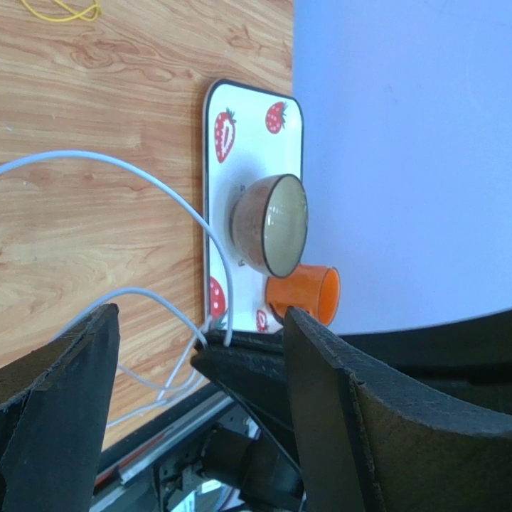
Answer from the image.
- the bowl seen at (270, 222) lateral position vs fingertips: 0.08 m to the right
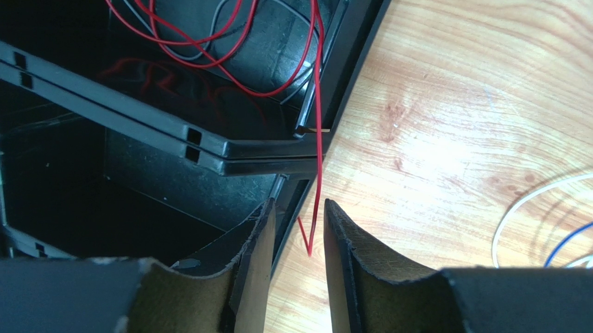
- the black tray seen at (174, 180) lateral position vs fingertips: 0.10 m to the left
